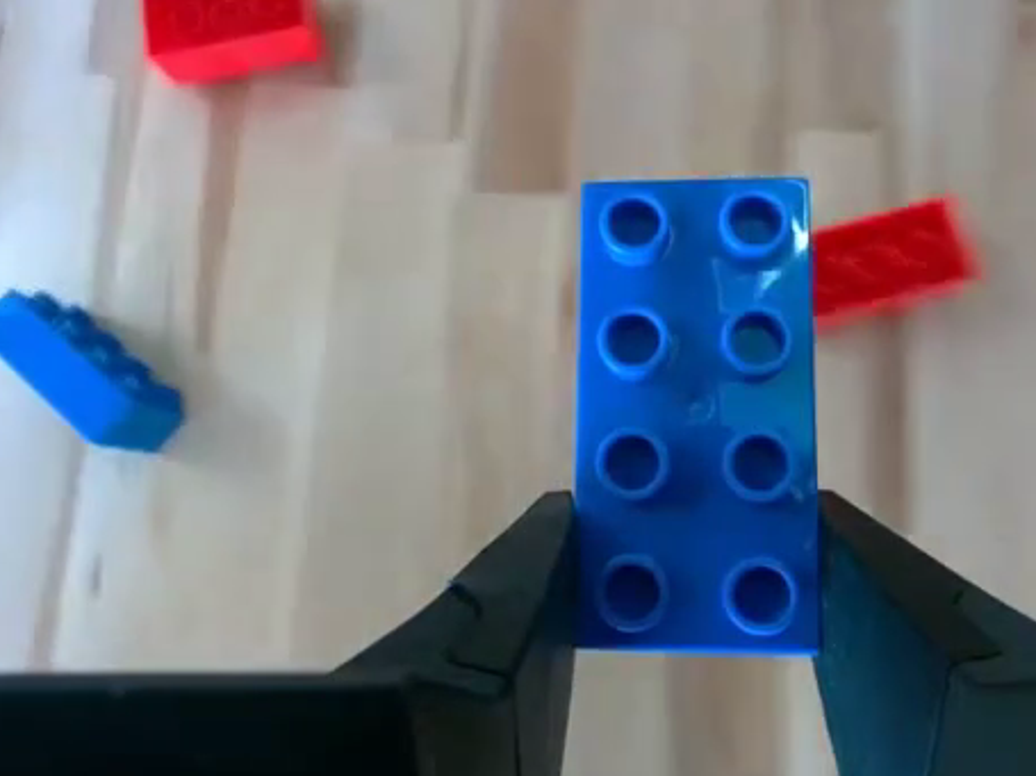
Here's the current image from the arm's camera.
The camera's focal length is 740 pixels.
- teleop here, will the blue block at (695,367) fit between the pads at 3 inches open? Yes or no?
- Yes.
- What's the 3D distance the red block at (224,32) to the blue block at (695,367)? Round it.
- 11 inches.
